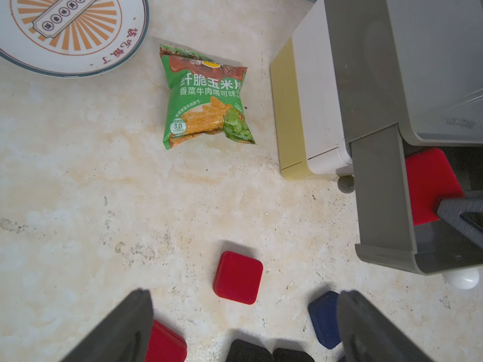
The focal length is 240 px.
| tool tip to the red box located at (240, 269) along axis | 16.1 centimeters |
